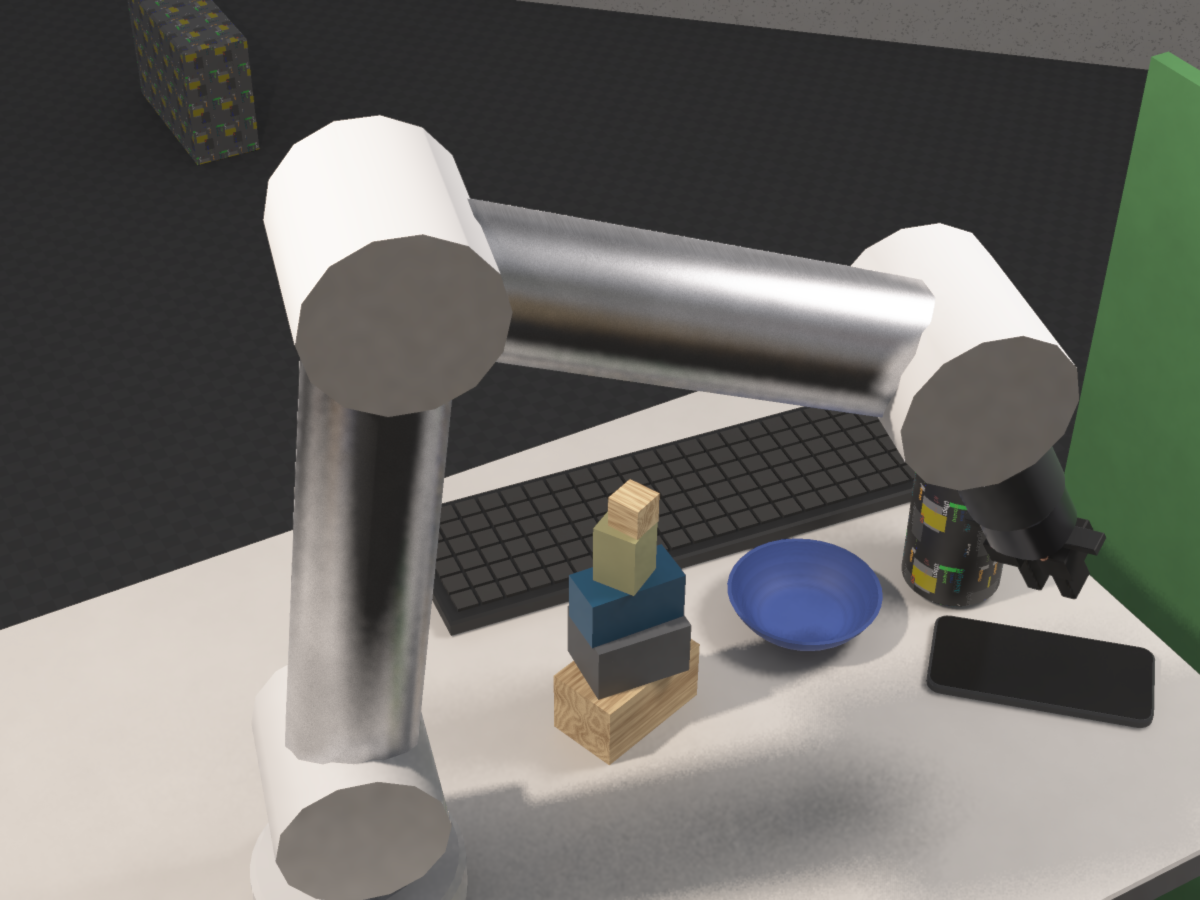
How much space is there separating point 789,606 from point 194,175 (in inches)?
93.32

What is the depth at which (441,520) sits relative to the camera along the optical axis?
148.1 cm

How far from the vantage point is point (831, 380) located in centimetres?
101.0

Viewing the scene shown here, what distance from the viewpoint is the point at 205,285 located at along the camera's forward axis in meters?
3.27

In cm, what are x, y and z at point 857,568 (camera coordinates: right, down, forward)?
(19.0, 8.7, 143.1)

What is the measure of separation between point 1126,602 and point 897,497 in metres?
0.57

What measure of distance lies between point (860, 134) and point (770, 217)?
0.35 metres

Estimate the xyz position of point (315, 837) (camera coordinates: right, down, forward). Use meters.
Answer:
(-0.162, 0.220, 1.103)

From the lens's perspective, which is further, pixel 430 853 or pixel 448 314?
pixel 430 853

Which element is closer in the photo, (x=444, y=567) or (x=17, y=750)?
(x=17, y=750)

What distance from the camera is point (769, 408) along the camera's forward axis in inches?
63.79

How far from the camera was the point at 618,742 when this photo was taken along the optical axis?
130.8 centimetres

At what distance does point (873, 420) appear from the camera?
5.188ft

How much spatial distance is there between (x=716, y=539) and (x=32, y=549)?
1.56 meters

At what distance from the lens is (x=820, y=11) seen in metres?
3.97

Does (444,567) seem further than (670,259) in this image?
Yes

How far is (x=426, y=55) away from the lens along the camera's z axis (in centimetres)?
390.9
